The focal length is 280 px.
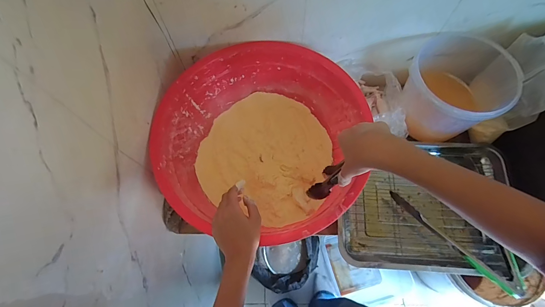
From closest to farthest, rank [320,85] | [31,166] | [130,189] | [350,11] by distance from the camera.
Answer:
[31,166], [130,189], [350,11], [320,85]

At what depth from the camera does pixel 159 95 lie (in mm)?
607

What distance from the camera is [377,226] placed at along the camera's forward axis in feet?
2.087

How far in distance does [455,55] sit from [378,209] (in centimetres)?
40.2

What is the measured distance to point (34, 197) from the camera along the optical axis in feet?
1.008

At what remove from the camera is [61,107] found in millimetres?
346

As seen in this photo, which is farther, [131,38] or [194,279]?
[194,279]

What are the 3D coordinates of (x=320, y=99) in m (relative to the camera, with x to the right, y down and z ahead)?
(0.118, -0.132, 0.679)

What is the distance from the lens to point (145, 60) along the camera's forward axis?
550 millimetres

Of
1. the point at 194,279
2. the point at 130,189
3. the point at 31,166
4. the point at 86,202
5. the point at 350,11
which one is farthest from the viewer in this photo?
the point at 194,279

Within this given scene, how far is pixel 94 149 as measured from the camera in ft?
1.339

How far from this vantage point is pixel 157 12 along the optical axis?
1.877ft

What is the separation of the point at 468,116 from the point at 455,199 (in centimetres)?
33.2

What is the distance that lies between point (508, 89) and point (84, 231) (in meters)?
0.838

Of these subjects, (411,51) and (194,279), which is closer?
(411,51)

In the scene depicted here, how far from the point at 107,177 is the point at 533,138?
2.678 ft

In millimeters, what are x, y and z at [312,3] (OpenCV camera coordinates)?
(80, -296, 550)

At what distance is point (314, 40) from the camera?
0.646m

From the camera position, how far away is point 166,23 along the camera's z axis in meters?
0.598

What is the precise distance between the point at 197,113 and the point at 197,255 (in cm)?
41.1

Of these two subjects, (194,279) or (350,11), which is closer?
(350,11)

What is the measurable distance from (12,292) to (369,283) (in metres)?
1.247

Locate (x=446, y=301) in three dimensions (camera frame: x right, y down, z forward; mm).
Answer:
(732, 619, 1172)
